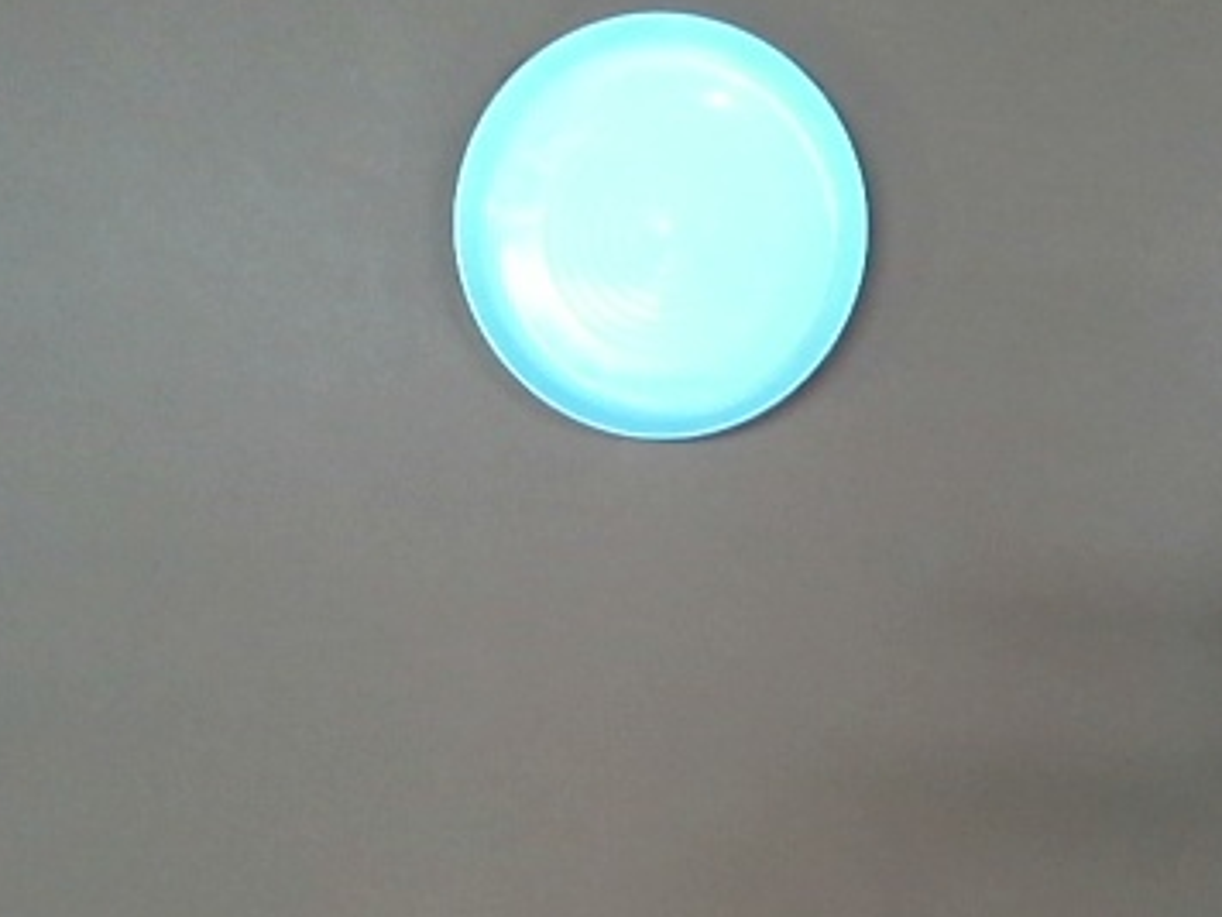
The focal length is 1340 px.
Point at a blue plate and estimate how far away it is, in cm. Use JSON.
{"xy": [660, 221], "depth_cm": 60.4}
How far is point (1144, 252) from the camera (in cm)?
61.3
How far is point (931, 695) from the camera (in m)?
0.646
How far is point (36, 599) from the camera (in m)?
0.638
